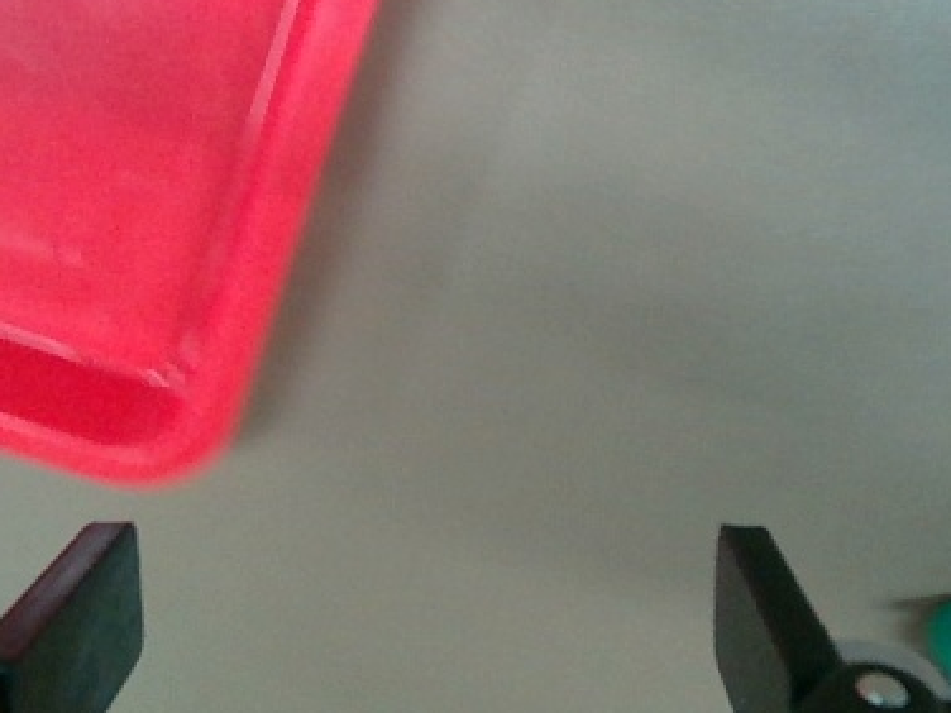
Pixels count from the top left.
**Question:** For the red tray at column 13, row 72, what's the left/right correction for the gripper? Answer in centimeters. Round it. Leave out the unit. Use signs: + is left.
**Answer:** 14

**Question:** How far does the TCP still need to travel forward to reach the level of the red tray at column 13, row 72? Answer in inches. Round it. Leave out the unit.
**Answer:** 6

